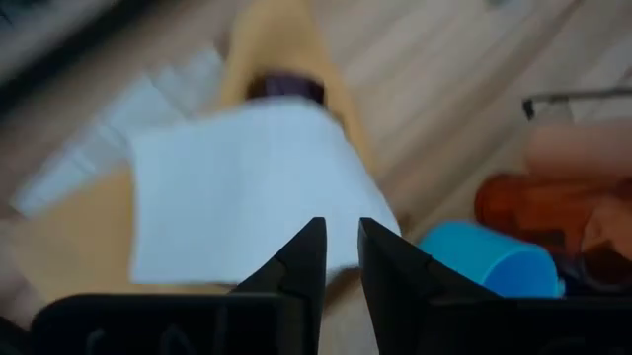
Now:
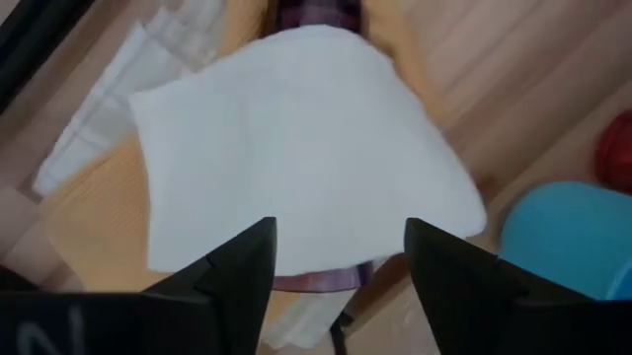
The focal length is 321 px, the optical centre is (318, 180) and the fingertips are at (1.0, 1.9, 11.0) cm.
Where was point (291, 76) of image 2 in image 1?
[274, 136]
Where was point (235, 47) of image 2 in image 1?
[227, 105]
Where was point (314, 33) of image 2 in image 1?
[292, 108]
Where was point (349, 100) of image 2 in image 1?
[314, 156]
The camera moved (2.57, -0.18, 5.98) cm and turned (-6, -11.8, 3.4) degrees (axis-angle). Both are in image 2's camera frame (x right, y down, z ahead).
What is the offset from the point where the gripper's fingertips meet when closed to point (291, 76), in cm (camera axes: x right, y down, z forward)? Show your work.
In image 1: (274, 136)
Lens distortion: small
Without the rotation = (274, 136) rotated by (6, 11.8, -3.4) degrees = (337, 102)
Disparity in x = 337 - 291 = 46 px
Pixels from centre = 337 - 318 = 19 px
Depth = (focal length * move right - pixels from centre * move ahead) / disparity = (321 * 2.57 - 19 * 5.98) / 46 = (824.97 - 113.62) / 46 = 711.35 / 46 = 15.5 cm
Right of the camera = (x - centre x) * depth / focal length = (291 - 318) * 15.5 / 321 = -1.3 cm
Down from the camera = (y - centre y) * depth / focal length = (76 - 180) * 15.5 / 321 = -5.0 cm
From the fingertips = (right, down, depth) - fingertips = (-1.3, -5.0, 15.5) - (1.0, 1.9, 11.0) = (-2.3, -6.9, 4.5) cm
Between the fingers? no
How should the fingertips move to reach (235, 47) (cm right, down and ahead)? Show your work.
In image 1: (227, 105)
Lens distortion: small
Without the rotation = (227, 105) rotated by (6, 11.8, -3.4) degrees = (289, 76)
Disparity in x = 289 - 235 = 54 px
Pixels from centre = 289 - 318 = -29 px
Depth = (focal length * move right - pixels from centre * move ahead) / disparity = (321 * 2.57 - (-29) * 5.98) / 54 = (824.97 - (-173.42)) / 54 = 998.39 / 54 = 18.5 cm
Right of the camera = (x - centre x) * depth / focal length = (235 - 318) * 18.5 / 321 = -4.8 cm
Down from the camera = (y - centre y) * depth / focal length = (47 - 180) * 18.5 / 321 = -7.7 cm
From the fingertips = (right, down, depth) - fingertips = (-4.8, -7.7, 18.5) - (1.0, 1.9, 11.0) = (-5.8, -9.6, 7.5) cm
Between the fingers? no
